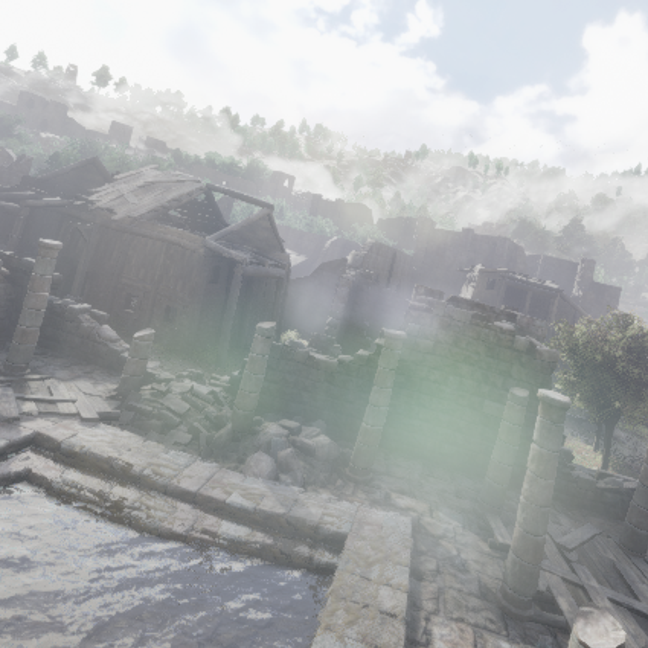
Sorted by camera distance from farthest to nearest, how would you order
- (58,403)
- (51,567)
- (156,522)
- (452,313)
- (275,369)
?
1. (275,369)
2. (452,313)
3. (58,403)
4. (156,522)
5. (51,567)

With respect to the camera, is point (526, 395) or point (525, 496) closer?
point (525, 496)

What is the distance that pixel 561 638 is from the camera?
29.2 ft

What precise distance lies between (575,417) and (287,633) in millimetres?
32326

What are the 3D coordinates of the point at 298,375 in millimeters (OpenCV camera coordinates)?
(-722, 1565, 16234)

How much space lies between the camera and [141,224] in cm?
2644

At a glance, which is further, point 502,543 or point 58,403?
point 58,403

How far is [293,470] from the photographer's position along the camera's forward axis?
12.6 m

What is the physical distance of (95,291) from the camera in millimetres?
27339

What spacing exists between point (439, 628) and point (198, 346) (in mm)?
19991

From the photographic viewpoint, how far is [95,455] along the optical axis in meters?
11.4

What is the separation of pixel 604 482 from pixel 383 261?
32.1 m

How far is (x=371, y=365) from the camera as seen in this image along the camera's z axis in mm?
15715

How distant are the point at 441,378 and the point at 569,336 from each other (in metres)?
14.6

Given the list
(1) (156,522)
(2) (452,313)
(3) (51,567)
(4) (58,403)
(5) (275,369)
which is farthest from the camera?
(5) (275,369)

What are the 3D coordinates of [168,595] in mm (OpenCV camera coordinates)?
(-2345, 4170, 8685)

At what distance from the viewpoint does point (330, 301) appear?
132ft

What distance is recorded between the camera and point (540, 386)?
47.8 ft

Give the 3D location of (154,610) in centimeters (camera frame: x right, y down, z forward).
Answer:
(-244, 420, 833)

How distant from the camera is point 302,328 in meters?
41.4

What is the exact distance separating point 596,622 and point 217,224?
30.6m

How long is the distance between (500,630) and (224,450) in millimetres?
7500

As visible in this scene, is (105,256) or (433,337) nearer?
(433,337)
